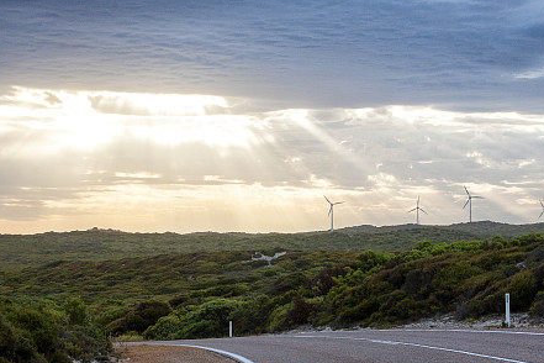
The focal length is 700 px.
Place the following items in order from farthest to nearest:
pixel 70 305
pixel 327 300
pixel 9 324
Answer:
pixel 327 300, pixel 70 305, pixel 9 324

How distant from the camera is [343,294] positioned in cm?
3475

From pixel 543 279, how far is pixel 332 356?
41.7 feet

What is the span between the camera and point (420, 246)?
42850 millimetres

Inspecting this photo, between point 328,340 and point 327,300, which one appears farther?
point 327,300

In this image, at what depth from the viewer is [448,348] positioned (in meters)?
13.9

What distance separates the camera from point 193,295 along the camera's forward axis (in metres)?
57.8

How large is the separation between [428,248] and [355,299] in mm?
10139

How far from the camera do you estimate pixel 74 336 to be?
51.2ft

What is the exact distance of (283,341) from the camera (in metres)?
20.1

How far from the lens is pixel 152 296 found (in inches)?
2675

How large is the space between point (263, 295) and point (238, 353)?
32.2m

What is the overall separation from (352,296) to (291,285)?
13311 mm

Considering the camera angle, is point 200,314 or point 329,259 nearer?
point 200,314

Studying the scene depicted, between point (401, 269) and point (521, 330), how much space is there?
50.8 feet

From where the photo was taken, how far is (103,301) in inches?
2583

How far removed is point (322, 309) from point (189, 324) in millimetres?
10716

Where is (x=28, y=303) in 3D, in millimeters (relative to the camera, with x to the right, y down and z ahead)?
(-5371, 2720, 15935)

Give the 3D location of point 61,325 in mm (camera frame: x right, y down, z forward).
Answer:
(-4572, 3151, 15549)

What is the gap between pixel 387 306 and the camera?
30.1 metres

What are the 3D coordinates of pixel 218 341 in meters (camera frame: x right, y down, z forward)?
(-1.82, 5.57, 24.28)

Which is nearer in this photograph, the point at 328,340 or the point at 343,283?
the point at 328,340

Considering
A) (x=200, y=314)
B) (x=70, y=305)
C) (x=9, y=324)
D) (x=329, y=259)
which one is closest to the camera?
(x=9, y=324)
